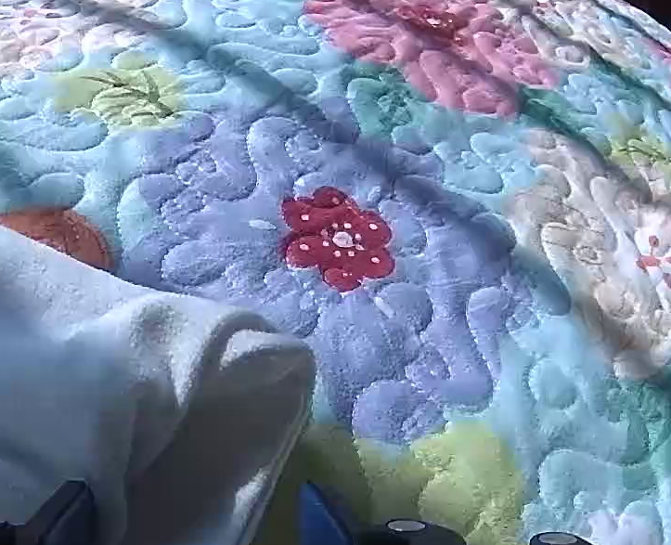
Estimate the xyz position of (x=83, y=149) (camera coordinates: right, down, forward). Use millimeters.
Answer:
(-100, -52, 265)

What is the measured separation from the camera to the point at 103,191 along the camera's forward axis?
252 millimetres

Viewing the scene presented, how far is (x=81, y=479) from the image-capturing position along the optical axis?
134 millimetres

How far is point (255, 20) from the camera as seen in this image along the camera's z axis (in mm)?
361

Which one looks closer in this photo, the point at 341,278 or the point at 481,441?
the point at 481,441

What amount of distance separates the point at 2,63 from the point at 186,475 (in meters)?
0.25

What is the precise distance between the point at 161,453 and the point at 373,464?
3.14 inches

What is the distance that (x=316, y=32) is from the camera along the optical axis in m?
0.36

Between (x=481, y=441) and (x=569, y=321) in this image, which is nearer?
(x=481, y=441)

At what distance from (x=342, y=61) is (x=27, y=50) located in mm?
161

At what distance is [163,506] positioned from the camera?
144mm

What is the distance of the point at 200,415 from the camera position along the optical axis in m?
0.15

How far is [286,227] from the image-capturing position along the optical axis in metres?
0.26

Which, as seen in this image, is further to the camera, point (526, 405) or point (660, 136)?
point (660, 136)

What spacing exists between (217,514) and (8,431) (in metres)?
0.05

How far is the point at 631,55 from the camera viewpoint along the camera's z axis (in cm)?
48.3

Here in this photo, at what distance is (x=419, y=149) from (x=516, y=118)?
79mm

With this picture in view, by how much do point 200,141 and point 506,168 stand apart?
0.478 feet

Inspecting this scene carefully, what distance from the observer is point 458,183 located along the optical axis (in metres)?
0.31

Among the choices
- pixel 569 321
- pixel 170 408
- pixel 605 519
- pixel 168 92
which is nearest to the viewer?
pixel 170 408

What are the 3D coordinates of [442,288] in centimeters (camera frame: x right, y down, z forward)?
(4.1, 0.6, 26.2)

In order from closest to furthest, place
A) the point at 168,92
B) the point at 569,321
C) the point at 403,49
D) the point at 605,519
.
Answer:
the point at 605,519 → the point at 569,321 → the point at 168,92 → the point at 403,49

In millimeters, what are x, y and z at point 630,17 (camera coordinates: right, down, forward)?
(274, -230, 556)
